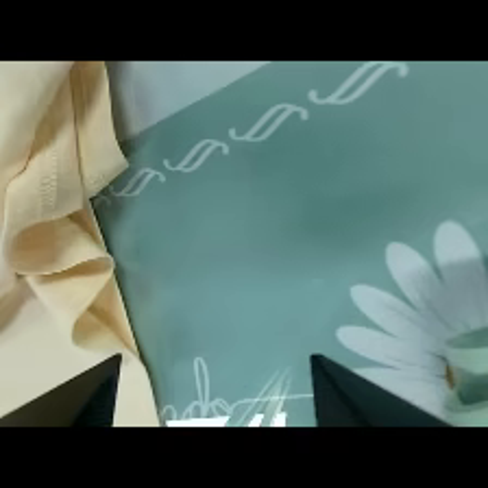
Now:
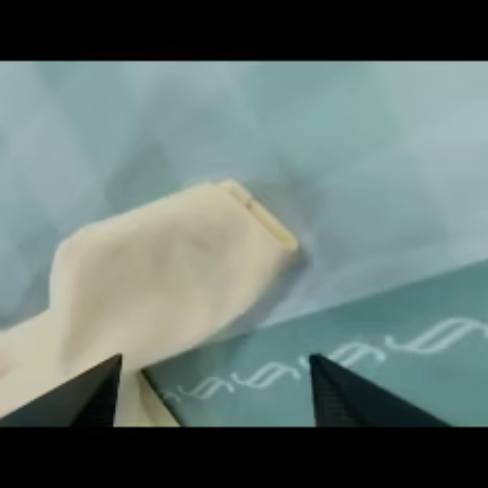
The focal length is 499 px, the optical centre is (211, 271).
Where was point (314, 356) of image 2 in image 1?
on the gripper
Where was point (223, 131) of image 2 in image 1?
out of view
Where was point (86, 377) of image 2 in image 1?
on the gripper
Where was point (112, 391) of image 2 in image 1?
on the gripper
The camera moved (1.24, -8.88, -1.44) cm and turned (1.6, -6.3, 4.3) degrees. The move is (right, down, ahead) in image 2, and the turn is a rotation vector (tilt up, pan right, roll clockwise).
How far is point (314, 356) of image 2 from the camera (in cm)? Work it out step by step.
In image 1: it moves with the camera, so can't triangulate
Depth by eye ≈ 19.2 cm
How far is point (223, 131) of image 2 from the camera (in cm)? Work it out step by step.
In image 1: out of view, so can't triangulate
Depth by eye ≈ 18.2 cm
